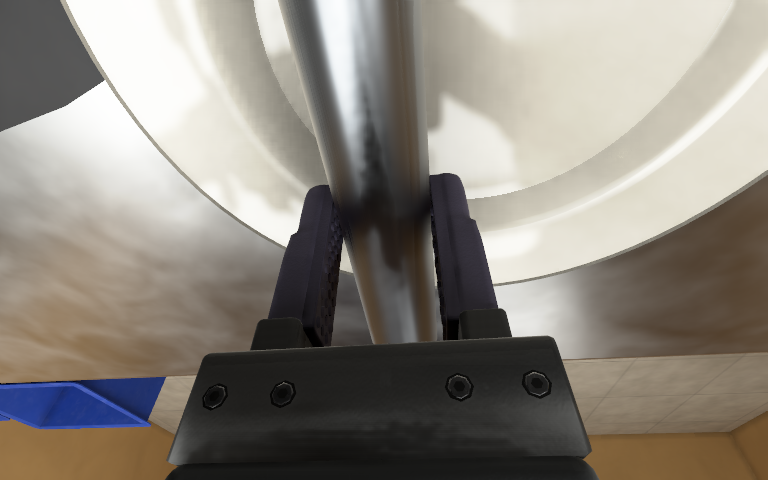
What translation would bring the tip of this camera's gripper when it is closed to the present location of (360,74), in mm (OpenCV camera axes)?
(-5, -21, -50)

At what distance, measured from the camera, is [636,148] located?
0.465ft

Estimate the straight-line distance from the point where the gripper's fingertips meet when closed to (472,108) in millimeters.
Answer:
47

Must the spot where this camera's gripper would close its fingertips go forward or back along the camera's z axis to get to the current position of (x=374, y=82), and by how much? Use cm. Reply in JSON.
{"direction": "back", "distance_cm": 4.9}

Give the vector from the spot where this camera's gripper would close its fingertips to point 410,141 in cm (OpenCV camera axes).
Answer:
(0.6, -1.0, -3.5)

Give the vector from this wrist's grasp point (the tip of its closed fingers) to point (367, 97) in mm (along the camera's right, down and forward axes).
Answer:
(-4, -17, -47)

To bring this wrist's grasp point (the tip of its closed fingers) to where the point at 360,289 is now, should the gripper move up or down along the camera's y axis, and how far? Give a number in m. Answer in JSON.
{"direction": "down", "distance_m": 0.034}

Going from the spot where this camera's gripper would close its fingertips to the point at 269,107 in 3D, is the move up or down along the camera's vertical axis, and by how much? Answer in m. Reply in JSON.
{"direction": "up", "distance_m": 0.032}

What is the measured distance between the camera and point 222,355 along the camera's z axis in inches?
2.89

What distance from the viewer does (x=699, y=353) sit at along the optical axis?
0.928 feet

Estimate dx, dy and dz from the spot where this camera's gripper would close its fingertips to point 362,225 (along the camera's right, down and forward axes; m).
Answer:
(-0.007, 0.011, -0.019)

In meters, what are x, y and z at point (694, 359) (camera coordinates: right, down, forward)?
(1.883, 0.725, 2.227)

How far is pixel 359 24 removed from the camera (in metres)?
0.07

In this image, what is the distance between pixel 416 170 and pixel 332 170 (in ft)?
0.08

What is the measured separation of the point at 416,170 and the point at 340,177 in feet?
0.07

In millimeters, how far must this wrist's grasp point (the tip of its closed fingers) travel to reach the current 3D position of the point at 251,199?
60

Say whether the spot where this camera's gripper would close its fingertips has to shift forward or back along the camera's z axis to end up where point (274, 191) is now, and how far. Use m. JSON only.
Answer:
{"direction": "forward", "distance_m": 0.021}

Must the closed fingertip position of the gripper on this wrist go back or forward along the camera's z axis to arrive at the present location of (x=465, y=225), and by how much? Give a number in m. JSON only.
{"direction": "back", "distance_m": 0.027}

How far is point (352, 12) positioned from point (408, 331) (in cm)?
11.4

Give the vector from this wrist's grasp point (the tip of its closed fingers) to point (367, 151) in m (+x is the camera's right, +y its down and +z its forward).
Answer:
(-0.004, -0.007, -0.037)
